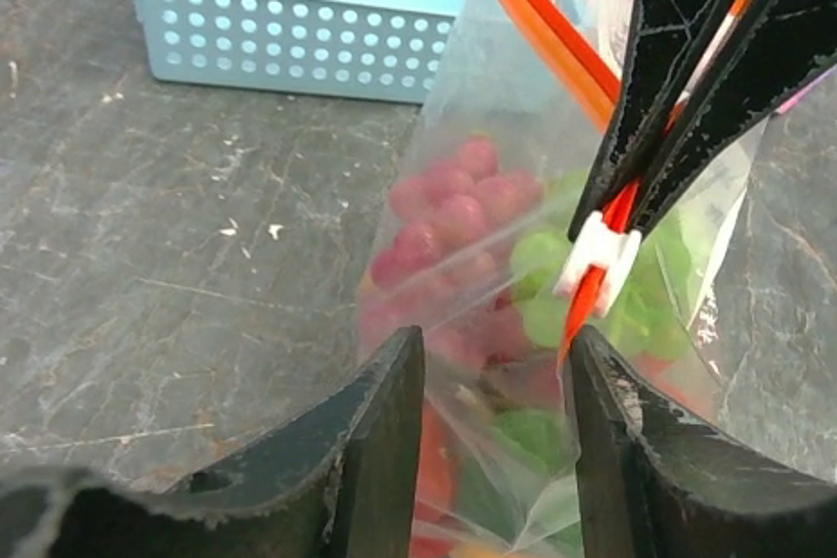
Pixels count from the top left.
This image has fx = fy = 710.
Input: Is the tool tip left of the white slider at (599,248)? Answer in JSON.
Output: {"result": true}
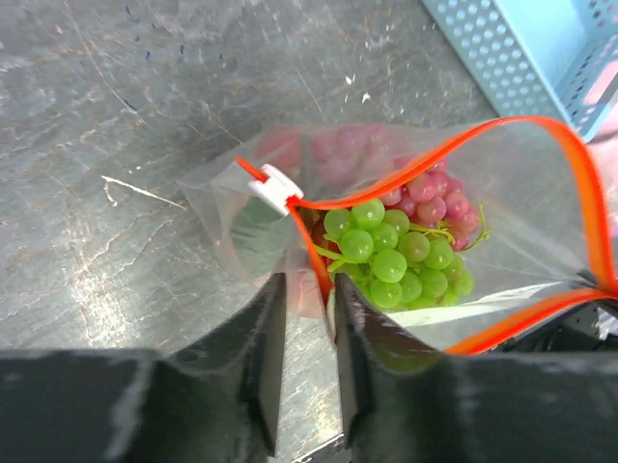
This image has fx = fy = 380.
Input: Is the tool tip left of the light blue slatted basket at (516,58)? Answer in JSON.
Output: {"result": true}
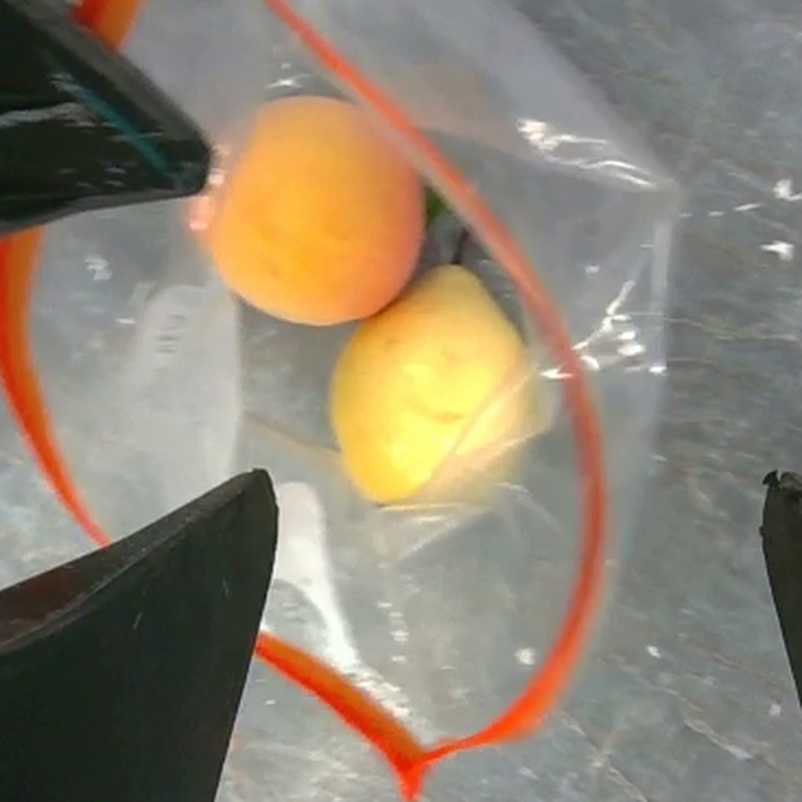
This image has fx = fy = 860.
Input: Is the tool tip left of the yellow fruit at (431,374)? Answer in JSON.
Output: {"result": false}
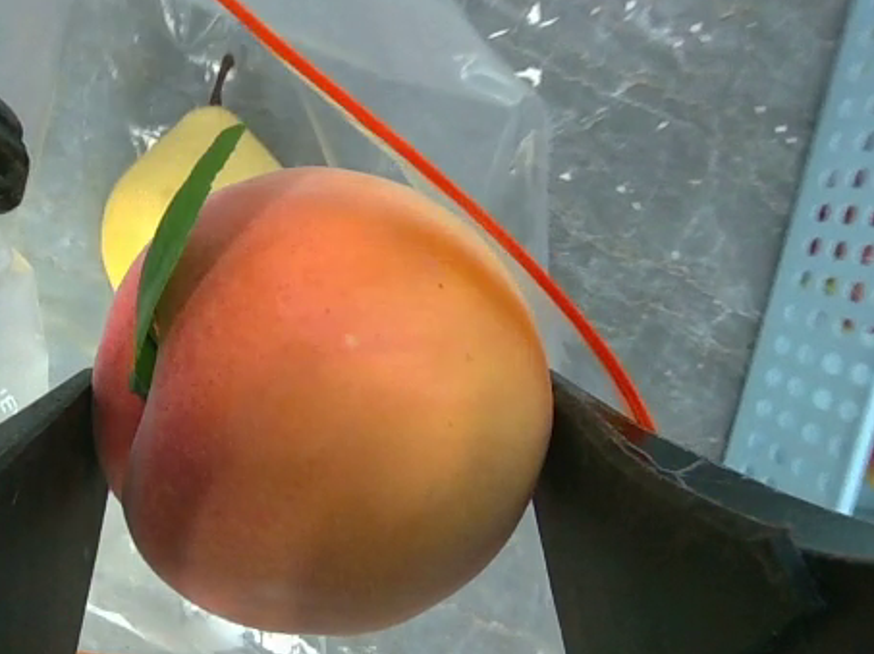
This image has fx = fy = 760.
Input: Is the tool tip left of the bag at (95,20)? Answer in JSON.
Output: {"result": false}
